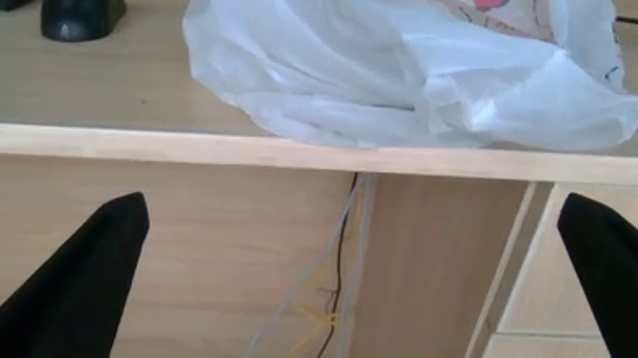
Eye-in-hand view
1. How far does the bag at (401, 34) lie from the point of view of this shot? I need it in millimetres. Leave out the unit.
216
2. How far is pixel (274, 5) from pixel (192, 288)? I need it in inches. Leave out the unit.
30.4
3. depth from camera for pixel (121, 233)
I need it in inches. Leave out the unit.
4.4
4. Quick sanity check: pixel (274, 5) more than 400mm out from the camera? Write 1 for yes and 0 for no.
0
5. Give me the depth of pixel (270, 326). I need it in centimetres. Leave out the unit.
101.0
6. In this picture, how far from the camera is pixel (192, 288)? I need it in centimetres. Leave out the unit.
96.6
